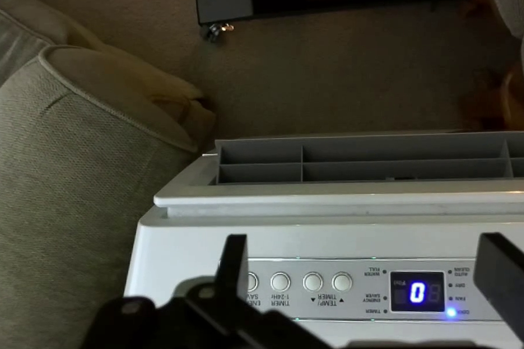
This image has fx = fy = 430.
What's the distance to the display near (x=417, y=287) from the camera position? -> Estimated at 12.8 in.
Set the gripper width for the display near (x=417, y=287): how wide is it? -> Just about 1.5 in.
